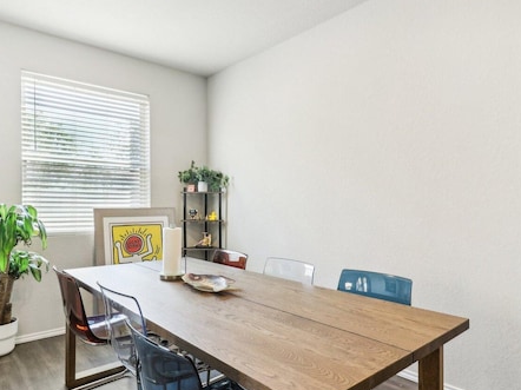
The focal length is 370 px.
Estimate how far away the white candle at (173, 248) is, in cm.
218.4
